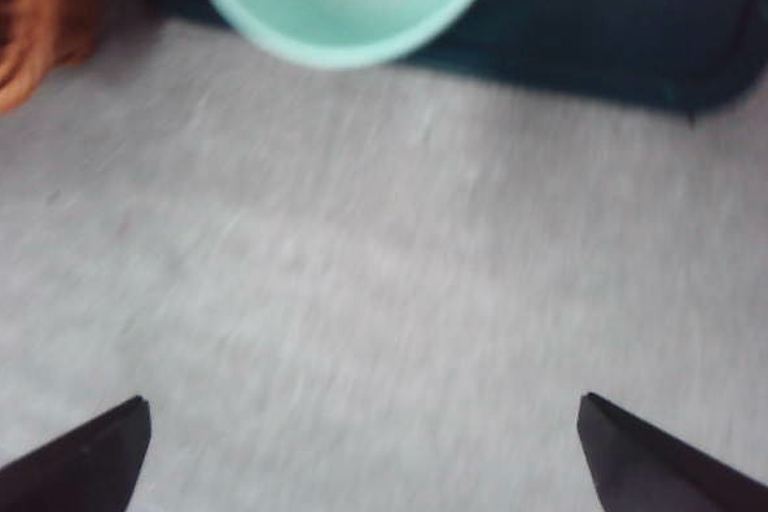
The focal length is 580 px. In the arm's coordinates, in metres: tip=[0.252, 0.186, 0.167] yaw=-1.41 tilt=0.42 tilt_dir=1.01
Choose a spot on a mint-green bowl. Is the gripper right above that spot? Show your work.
Mint-green bowl: at (317, 14)
Where the gripper would land: (466, 310)
Gap right in the image ~ -0.060 m
Gap up in the image ~ 0.122 m
Image right, in the arm's axes = (cos(yaw), sin(yaw)) = (cos(-1.41), sin(-1.41)) = (0.160, -0.987)
Image up, in the arm's axes = (-sin(yaw), cos(yaw)) = (0.987, 0.160)
Move = gap right * image right + gap up * image up = -0.060 * (0.160, -0.987) + 0.122 * (0.987, 0.160) = (0.111, 0.079) m
Target = tip + move = (0.252, 0.186) + (0.111, 0.079) = (0.363, 0.265) m
Distance to move = sqrt(0.111**2 + 0.079**2) = 0.136 m
Lined up (within 0.02 m)? 0.136 >= 0.02, so no
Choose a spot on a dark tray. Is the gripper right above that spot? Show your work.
Dark tray: at (662, 35)
Where the gripper would land: (466, 310)
Gap right in the image ~ 0.071 m
Gap up in the image ~ 0.112 m
Image right, in the arm's axes = (cos(yaw), sin(yaw)) = (cos(-1.41), sin(-1.41)) = (0.160, -0.987)
Image up, in the arm's axes = (-sin(yaw), cos(yaw)) = (0.987, 0.160)
Move = gap right * image right + gap up * image up = 0.071 * (0.160, -0.987) + 0.112 * (0.987, 0.160) = (0.122, -0.052) m
Target = tip + move = (0.252, 0.186) + (0.122, -0.052) = (0.374, 0.134) m
Distance to move = sqrt(0.122**2 + (-0.052)**2) = 0.133 m
Lined up (within 0.02 m)? 0.133 >= 0.02, so no
